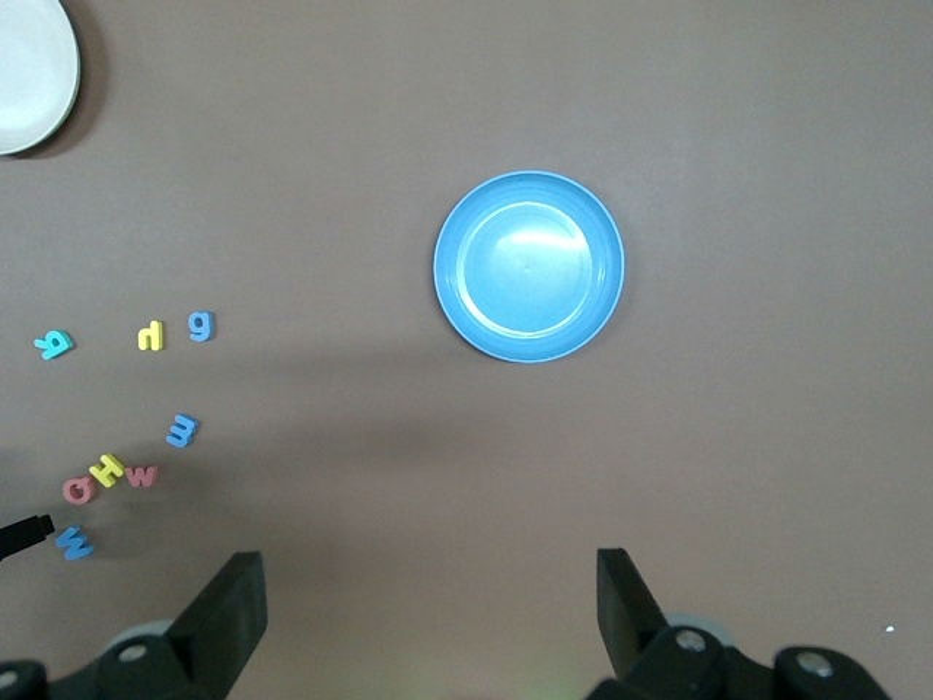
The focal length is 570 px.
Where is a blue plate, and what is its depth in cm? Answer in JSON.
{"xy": [529, 255], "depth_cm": 60.3}
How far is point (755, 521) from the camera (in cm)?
64.0
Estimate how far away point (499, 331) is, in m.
0.61
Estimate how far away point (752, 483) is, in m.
0.63
